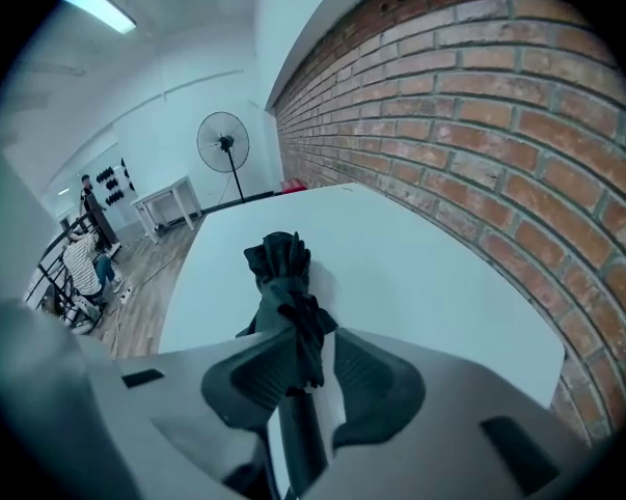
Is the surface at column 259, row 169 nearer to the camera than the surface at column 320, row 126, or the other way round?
It looks like the surface at column 320, row 126 is nearer.
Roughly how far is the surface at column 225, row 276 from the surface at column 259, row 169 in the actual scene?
Roughly 248.4 cm in a straight line.
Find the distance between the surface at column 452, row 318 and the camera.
About 16.3 cm.
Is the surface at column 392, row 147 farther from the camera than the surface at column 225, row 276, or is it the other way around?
The surface at column 392, row 147.
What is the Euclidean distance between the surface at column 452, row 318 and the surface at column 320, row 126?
Around 99.2 cm, point to point.
